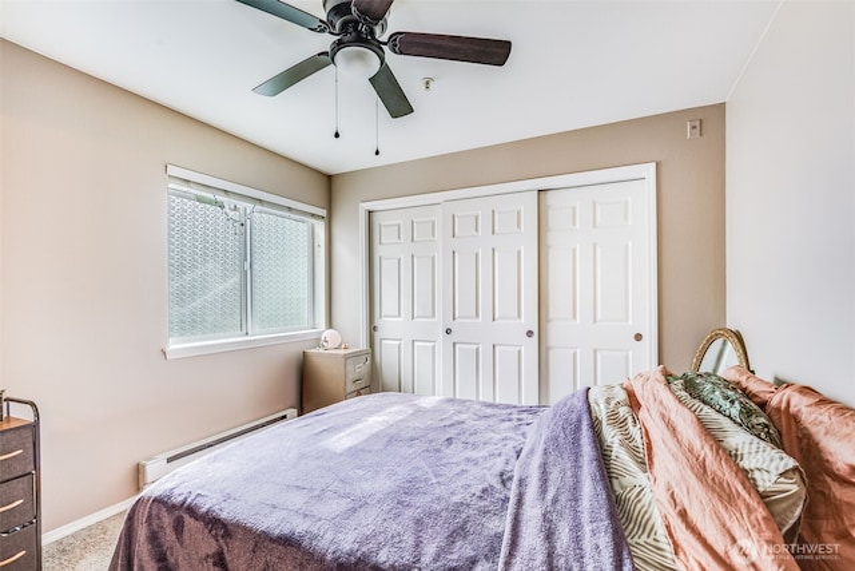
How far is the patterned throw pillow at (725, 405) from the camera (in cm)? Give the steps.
Edges: (669, 377), (781, 446)
Real size ≈ 38.6 cm
Apparent size = √((781 - 669)² + (446 - 377)²) = 132 px
Focal length ≈ 390 px
Distance from the camera = focal length × real size / apparent size = 390 × 38.6 / 132 = 114.0 cm
